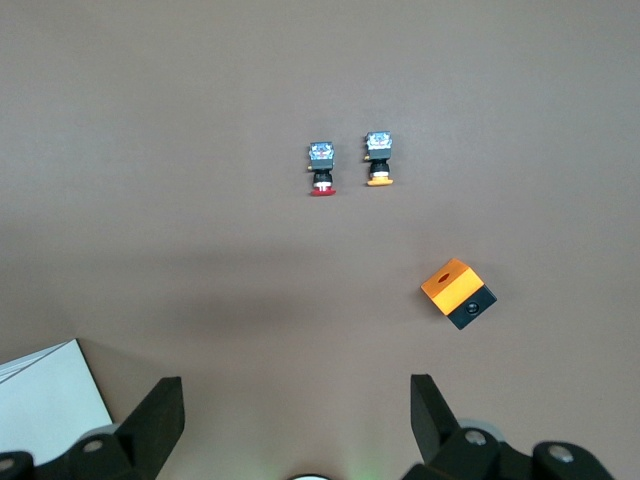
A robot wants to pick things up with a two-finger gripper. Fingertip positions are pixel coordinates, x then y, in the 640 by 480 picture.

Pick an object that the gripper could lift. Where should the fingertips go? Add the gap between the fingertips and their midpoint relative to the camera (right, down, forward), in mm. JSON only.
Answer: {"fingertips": [[305, 170], [338, 169]], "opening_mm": 51, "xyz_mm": [-1, -110, 597]}

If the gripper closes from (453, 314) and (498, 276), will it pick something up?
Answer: No

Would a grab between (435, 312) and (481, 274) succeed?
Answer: Yes

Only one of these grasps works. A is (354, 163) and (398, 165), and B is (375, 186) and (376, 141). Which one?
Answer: A

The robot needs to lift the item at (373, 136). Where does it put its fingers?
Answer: [[356, 164], [399, 154]]

